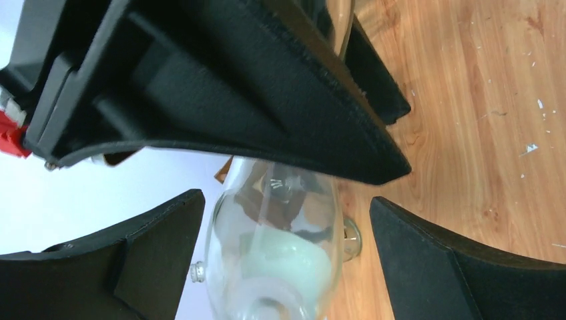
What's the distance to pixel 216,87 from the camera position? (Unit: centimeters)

Somewhere near 7.8 centimeters.

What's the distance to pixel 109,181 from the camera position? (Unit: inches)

Estimated at 21.9 inches.

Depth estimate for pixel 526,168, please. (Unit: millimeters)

It's 280 millimeters away.

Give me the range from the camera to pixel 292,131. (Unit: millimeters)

The camera is 82 millimeters from pixel 292,131.

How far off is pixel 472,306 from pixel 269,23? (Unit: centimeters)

Estimated: 7.9 centimeters.

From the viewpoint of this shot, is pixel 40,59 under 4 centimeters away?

Nope.

